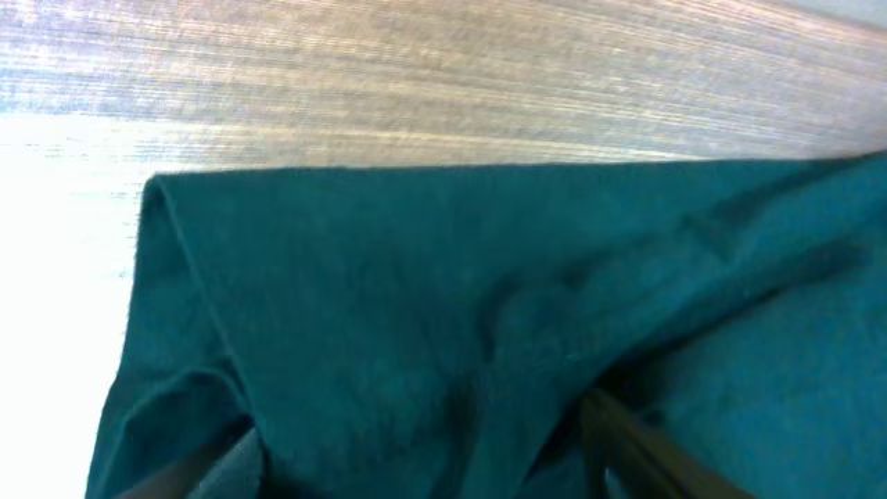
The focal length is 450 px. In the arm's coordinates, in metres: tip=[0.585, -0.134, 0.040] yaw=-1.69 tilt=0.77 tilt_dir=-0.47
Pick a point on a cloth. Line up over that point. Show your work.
Cloth: pixel (390, 312)
Spot straight below the gripper: (404, 399)
Gap right in the picture ~ -0.004 m
Gap up in the picture ~ 0.025 m
Picture right, in the arm's axes = (cos(yaw), sin(yaw)) = (cos(-1.69), sin(-1.69)) = (-0.119, -0.993)
Picture up, in the arm's axes = (-sin(yaw), cos(yaw)) = (0.993, -0.119)
Move = gap right * picture right + gap up * picture up = -0.004 * (-0.119, -0.993) + 0.025 * (0.993, -0.119) = (0.025, 0.001) m
New position = tip + move = (0.585, -0.134) + (0.025, 0.001) = (0.610, -0.133) m
Length of the move = sqrt(0.025**2 + 0.001**2) = 0.025 m
Lined up before the move (within 0.02 m)? 0.025 >= 0.02, so no
